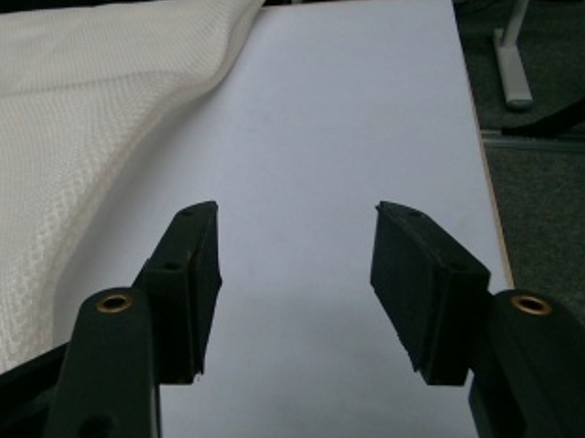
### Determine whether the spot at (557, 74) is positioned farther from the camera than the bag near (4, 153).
Yes

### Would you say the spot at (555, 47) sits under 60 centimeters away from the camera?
No

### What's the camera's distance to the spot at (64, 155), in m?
0.210 meters.

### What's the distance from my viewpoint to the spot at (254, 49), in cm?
I'd say 31.0 centimeters.

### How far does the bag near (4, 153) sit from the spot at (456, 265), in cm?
Best guess: 25.8 centimeters.

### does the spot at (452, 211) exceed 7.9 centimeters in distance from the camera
Yes

